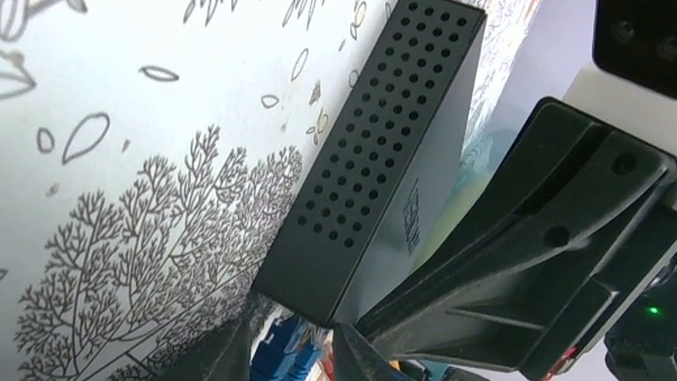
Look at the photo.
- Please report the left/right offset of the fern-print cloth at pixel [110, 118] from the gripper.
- left by 0.9 inches
